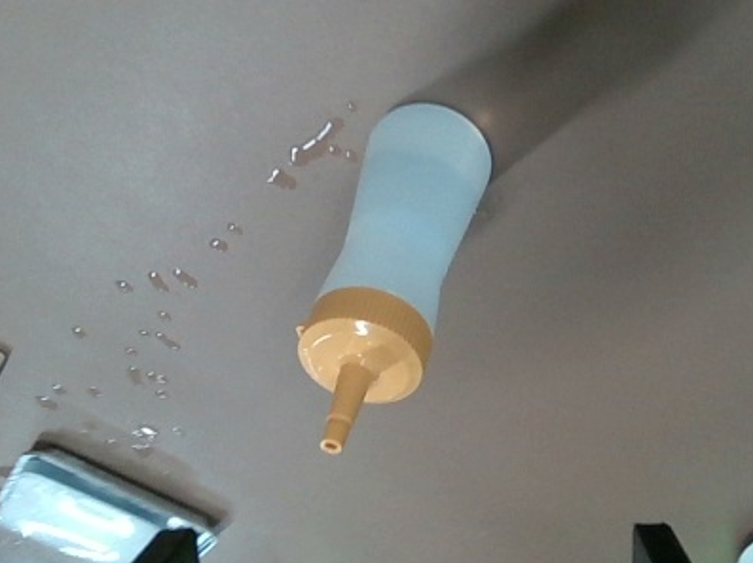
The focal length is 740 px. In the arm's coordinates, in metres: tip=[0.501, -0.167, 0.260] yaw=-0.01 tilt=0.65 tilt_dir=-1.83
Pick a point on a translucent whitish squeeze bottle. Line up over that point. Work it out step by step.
Translucent whitish squeeze bottle: pixel (427, 169)
Spot straight below the gripper: (538, 23)
Offset right in the image: about -0.046 m
Offset up in the image: about -0.054 m
Image right, in the arm's axes = (cos(yaw), sin(yaw)) = (cos(-0.01), sin(-0.01)) = (1.000, -0.010)
Image up, in the arm's axes = (-sin(yaw), cos(yaw)) = (0.010, 1.000)
Move = offset right * image right + offset up * image up = -0.046 * (1.000, -0.010) + (-0.054) * (0.010, 1.000) = (-0.047, -0.054) m
Goal = tip + move = (0.501, -0.167) + (-0.047, -0.054) = (0.454, -0.221) m
Length of the move = sqrt((-0.047)^2 + (-0.054)^2) = 0.072 m
Already lined up (within 0.02 m)? 0.072 >= 0.02, so no
